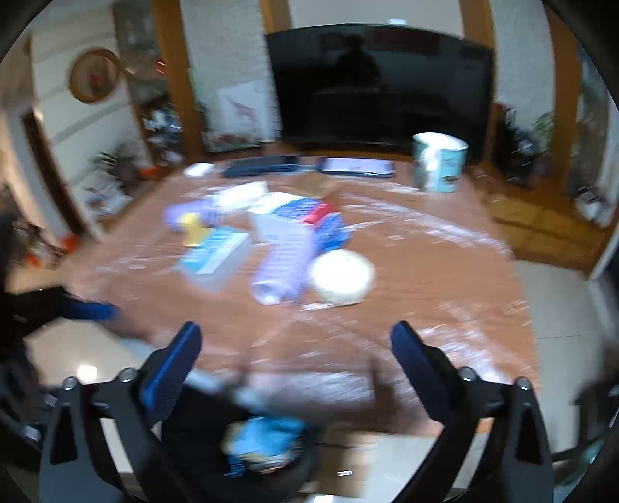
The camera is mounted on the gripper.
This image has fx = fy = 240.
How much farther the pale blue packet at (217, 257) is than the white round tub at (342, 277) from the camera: 3.9 centimetres.
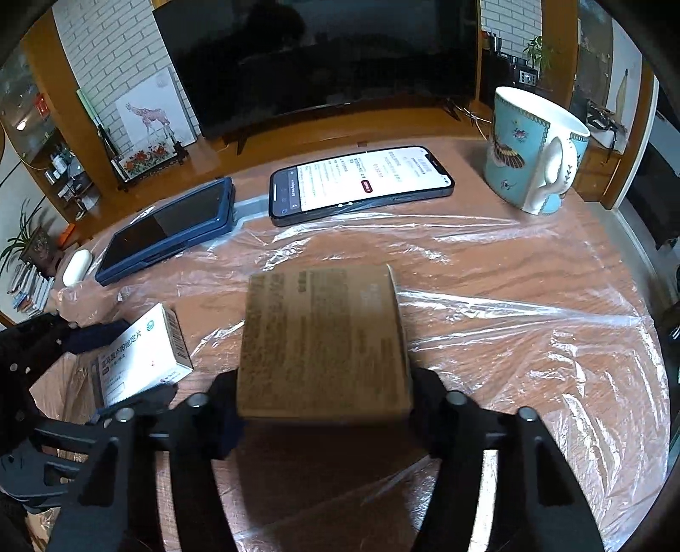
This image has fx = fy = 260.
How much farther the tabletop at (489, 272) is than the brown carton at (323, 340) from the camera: 5.3 centimetres.
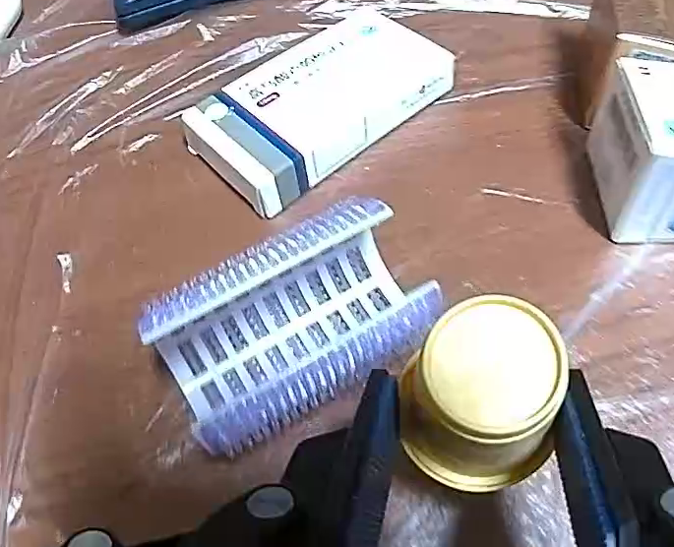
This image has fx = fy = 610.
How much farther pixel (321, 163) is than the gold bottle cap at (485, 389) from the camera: 10.9 centimetres.
